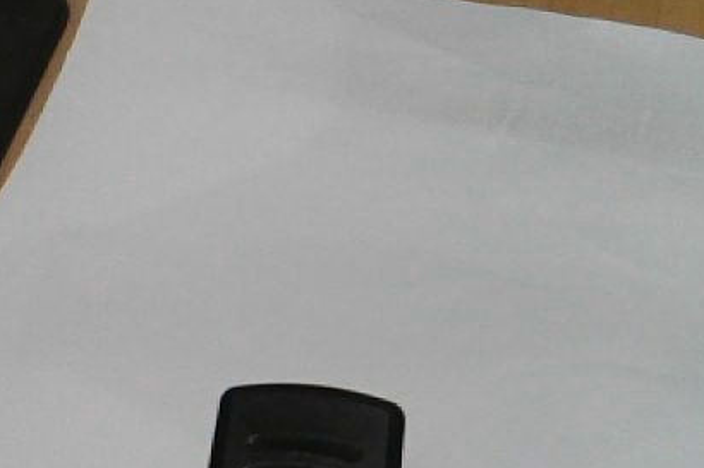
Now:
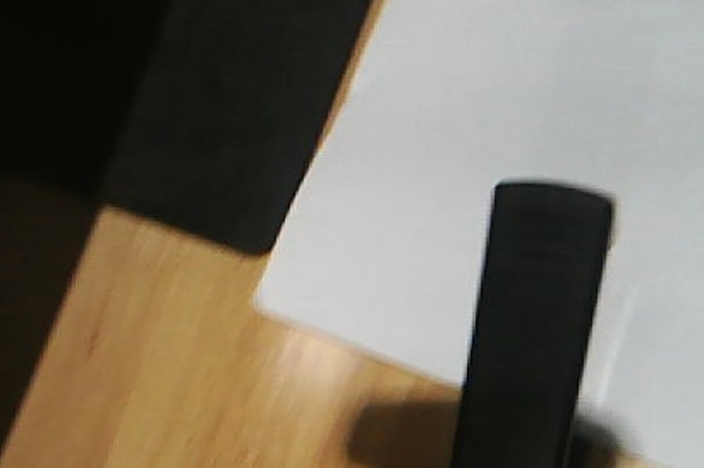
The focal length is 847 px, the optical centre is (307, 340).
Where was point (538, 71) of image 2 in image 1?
[258, 232]
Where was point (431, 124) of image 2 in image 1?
[104, 308]
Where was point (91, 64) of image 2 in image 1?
out of view
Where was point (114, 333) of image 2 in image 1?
out of view
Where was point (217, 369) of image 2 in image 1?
out of view
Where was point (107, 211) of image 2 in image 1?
out of view
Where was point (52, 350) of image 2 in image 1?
out of view
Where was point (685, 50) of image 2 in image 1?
[454, 206]
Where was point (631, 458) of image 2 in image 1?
out of view
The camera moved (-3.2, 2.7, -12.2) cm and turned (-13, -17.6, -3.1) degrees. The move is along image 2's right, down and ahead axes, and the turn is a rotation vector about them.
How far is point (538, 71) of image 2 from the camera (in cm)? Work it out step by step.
In image 1: (258, 232)
Lens distortion: small
Corrected for the turn = (258, 232) rotated by (13, 17.6, 3.1) degrees = (541, 23)
Disparity in y = 23 − 71 = -48 px
Pixels from centre = 23 − 340 = -317 px
Depth = (focal length × move down − pixels from centre × move ahead) ÷ disparity = (847 × 2.7 − (-317) × (-12.2)) ÷ (-48) = (2286.9 − 3867.4) ÷ (-48) = -1580.5 ÷ (-48) = 32.9 cm
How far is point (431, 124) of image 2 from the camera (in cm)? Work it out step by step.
In image 1: (104, 308)
Lens distortion: small
Corrected for the turn = (104, 308) rotated by (13, 17.6, 3.1) degrees = (374, 108)
Disparity in x = 374 − 431 = -57 px
Pixels from centre = 374 − 307 = 67 px
Depth = (focal length × move right − pixels from centre × move ahead) ÷ disparity = (847 × (-3.2) − 67 × (-12.2)) ÷ (-57) = (-2710.4 − (-817.4)) ÷ (-57) = -1893 ÷ (-57) = 33.2 cm
